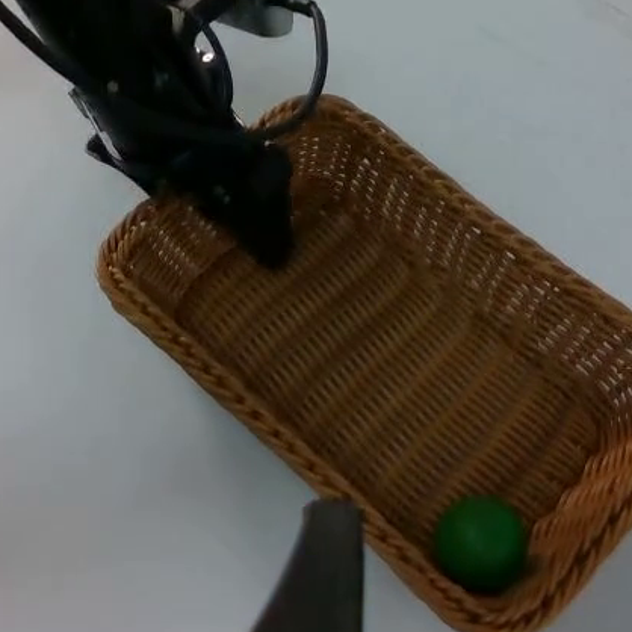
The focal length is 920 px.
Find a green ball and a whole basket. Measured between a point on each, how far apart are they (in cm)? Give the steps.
Green ball: pixel (483, 540), depth ≈ 43.2 cm
Whole basket: pixel (396, 365), depth ≈ 52.7 cm
Difference in the image plane ≈ 8.2 cm
Depth difference = 52.7 − 43.2 = 9.5 cm
Distance = √(difference in the image plane² + depth difference²) = √(8.2² + 9.5²) = 12.5 cm
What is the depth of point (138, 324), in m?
0.478
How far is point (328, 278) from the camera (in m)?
0.557
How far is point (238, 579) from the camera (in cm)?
47.0
